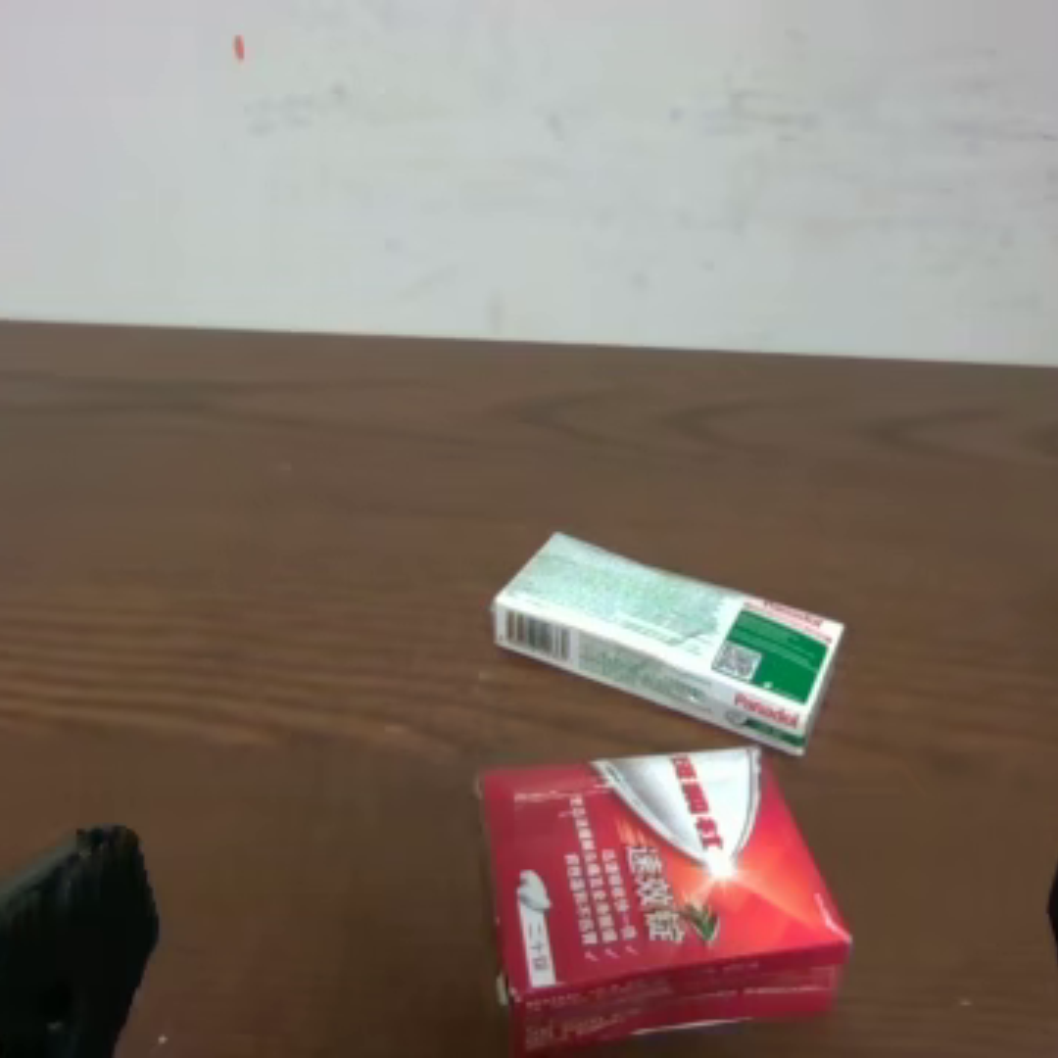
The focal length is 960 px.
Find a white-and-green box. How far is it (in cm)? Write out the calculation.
Location: (695, 645)
Endpoints: (509, 585), (824, 690)
Size in pixels = sqrt((824 - 509)^2 + (690 - 585)^2) = 332 px
Real size ≈ 11.7 cm
Depth = focal length * real size / size in pixels = 960 * 11.7 / 332 = 33.8 cm
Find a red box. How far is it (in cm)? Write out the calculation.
Location: (668, 921)
Endpoints: (497, 914), (818, 876)
Size in pixels = sqrt((818 - 497)^2 + (914 - 876)^2) = 323 px
Real size ≈ 8.3 cm
Depth = focal length * real size / size in pixels = 960 * 8.3 / 323 = 24.7 cm
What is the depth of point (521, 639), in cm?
35.7
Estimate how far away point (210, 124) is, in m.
0.54
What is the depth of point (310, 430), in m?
0.51
